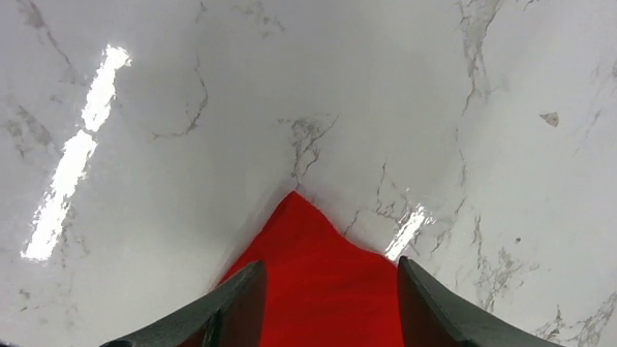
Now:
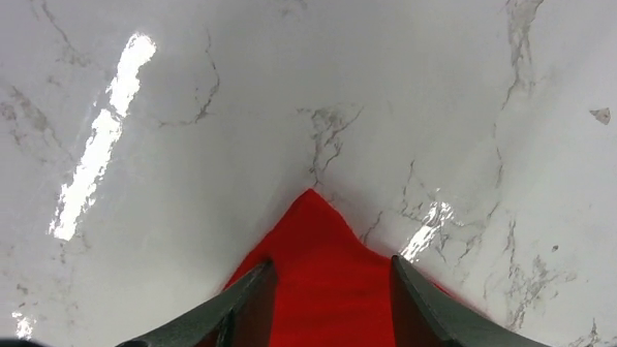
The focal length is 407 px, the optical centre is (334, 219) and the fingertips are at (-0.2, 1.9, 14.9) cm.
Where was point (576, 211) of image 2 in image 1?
[534, 205]
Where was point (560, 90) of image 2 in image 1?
[512, 97]
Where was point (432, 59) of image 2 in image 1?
[397, 73]
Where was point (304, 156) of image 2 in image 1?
[286, 162]
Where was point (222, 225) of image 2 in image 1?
[212, 228]
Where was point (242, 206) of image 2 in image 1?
[230, 209]
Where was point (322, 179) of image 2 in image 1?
[303, 182]
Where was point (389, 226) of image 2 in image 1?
[365, 224]
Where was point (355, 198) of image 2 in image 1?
[334, 199]
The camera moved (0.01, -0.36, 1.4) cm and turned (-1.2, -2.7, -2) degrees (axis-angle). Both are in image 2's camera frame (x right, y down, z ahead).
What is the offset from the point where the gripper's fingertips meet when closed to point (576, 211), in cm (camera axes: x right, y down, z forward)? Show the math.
Match in image 1: (534, 205)
Lens distortion: small
With the camera's turn undone = (534, 205) rotated by (1.2, 2.7, 2) degrees = (559, 204)
Disparity in x = 559 - 576 = -17 px
Pixels from centre = 559 - 334 = 225 px
Depth = (focal length * move right - pixels from centre * move ahead) / disparity = (407 * 0.01 - 225 * 1.4) / (-17) = (4.07 - 315) / (-17) = -310.93 / (-17) = 18.3 cm
Right of the camera = (x - centre x) * depth / focal length = (576 - 334) * 18.3 / 407 = 10.9 cm
Down from the camera = (y - centre y) * depth / focal length = (211 - 219) * 18.3 / 407 = -0.4 cm
Offset = (right, down, depth) - fingertips = (10.9, -0.4, 18.3) - (-0.2, 1.9, 14.9) = (11.1, -2.3, 3.4) cm
Between the fingers? no
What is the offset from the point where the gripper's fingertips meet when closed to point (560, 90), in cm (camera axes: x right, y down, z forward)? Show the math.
Match in image 1: (512, 97)
Lens distortion: small
With the camera's turn undone = (512, 97) rotated by (1.2, 2.7, 2) degrees = (541, 92)
Disparity in x = 541 - 560 = -19 px
Pixels from centre = 541 - 334 = 207 px
Depth = (focal length * move right - pixels from centre * move ahead) / disparity = (407 * 0.01 - 207 * 1.4) / (-19) = (4.07 - 289.8) / (-19) = -285.73 / (-19) = 15.0 cm
Right of the camera ≈ 8.4 cm
Down from the camera ≈ -4.9 cm
Offset = (right, down, depth) - fingertips = (8.4, -4.9, 15.0) - (-0.2, 1.9, 14.9) = (8.6, -6.8, 0.1) cm
Between the fingers? no
